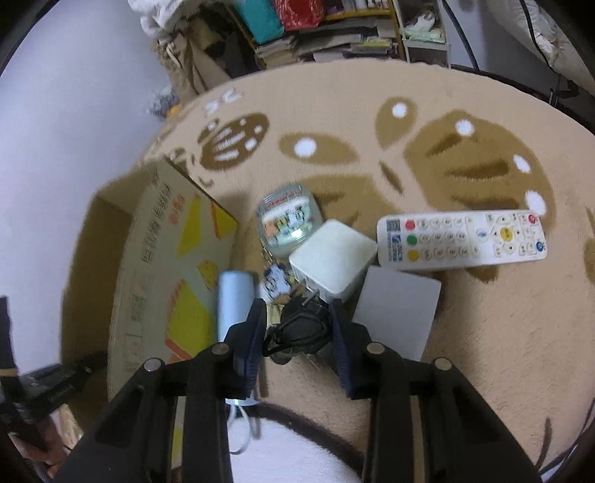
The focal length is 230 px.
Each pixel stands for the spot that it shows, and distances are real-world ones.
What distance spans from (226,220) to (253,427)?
0.187 meters

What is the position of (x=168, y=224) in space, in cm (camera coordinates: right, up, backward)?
(-8.6, 1.5, -13.8)

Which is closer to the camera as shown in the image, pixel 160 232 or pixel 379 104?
pixel 160 232

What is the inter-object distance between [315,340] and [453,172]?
0.582 feet

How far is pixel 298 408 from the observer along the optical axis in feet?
0.463

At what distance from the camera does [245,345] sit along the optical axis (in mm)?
80

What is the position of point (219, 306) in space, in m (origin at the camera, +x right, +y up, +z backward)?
(-0.063, -0.049, -0.176)

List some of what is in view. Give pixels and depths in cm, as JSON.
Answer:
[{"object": "rug", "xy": [465, 334], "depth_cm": 11.7}, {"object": "white cube", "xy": [335, 260], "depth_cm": 15.0}, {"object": "cardboard box", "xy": [156, 260], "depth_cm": 12.7}]

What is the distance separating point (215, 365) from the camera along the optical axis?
0.221ft

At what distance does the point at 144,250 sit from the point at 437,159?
0.239 m

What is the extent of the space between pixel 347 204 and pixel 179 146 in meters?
0.327

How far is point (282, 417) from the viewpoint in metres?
0.142

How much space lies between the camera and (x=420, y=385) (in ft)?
0.204

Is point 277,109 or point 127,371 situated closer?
point 127,371

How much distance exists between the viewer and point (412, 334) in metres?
0.114

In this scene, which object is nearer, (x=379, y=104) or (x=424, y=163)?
(x=424, y=163)

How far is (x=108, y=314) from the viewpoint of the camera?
0.610ft

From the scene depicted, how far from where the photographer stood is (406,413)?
0.045 m
